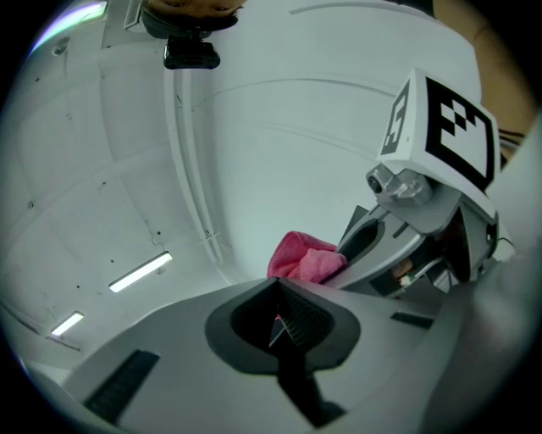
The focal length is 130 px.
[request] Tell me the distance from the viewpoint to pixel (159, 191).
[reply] 152.6 cm.
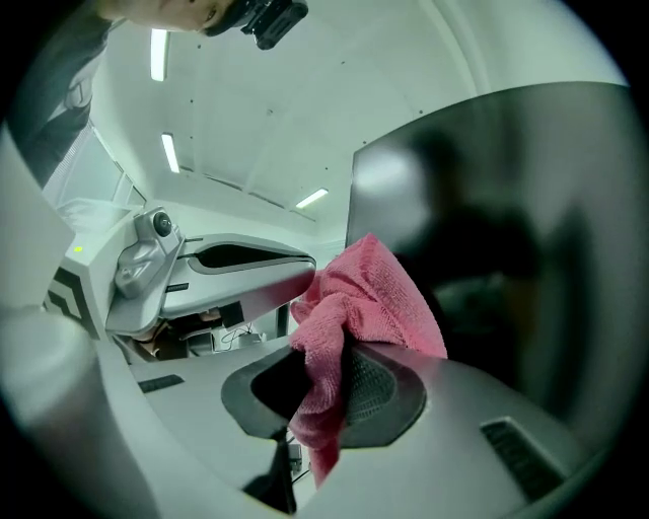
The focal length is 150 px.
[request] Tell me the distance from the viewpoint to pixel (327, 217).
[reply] 486.6 cm.
